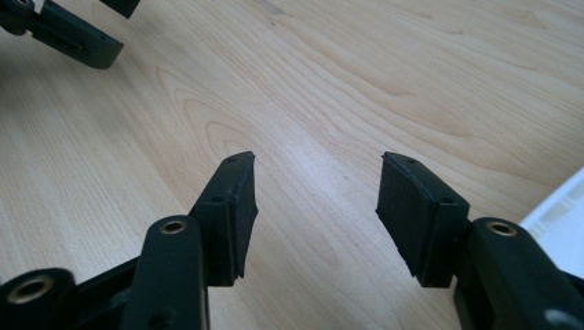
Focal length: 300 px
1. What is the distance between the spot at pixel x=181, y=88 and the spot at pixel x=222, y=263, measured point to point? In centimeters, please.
18.2 cm
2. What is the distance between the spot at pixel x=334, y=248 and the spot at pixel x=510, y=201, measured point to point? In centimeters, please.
10.8 cm
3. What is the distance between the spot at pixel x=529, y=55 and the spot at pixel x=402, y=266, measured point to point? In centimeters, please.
21.8 cm
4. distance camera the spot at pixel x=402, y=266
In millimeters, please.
154 mm
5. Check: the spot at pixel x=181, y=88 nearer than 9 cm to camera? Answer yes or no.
no
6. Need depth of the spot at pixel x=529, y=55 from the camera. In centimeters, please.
24.4 cm
